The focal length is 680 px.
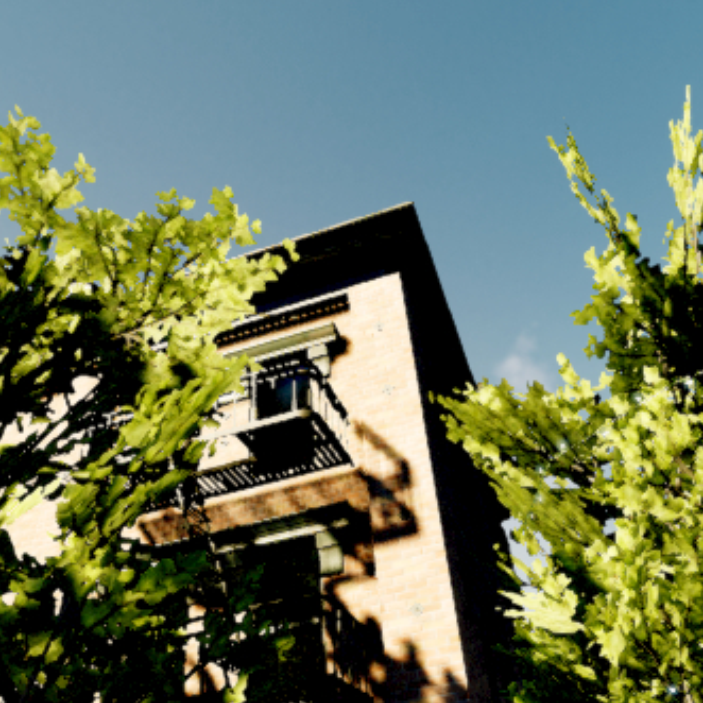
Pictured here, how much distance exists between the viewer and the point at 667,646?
4710 millimetres

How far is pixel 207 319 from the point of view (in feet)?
18.4

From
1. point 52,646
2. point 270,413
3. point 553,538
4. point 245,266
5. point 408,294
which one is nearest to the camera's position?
point 52,646

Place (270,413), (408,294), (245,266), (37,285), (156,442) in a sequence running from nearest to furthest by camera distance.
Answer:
(156,442) → (37,285) → (245,266) → (270,413) → (408,294)

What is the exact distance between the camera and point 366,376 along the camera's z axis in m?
9.48

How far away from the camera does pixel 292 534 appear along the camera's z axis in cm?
848

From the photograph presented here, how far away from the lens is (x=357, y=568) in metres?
8.10

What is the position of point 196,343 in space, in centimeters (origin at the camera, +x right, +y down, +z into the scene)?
(-127, -5, 567)

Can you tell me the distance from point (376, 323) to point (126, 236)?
17.1 feet

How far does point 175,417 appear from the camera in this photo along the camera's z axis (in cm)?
354

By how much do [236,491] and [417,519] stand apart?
2749 mm

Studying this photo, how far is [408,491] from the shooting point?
8.20 metres

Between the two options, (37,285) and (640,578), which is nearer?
(640,578)

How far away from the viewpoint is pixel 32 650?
408cm

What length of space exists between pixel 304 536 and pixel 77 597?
4800 millimetres

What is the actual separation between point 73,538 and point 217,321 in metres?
2.31

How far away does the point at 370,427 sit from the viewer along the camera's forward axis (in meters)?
8.95

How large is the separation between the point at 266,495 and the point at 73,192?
17.3 ft

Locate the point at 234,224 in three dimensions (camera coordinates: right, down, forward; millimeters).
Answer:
(-894, -968, 5336)

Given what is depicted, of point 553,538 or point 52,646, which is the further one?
point 553,538

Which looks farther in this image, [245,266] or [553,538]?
[553,538]

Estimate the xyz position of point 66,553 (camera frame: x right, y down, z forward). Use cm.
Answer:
(-148, 106, 354)

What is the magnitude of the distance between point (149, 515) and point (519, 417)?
5.56m
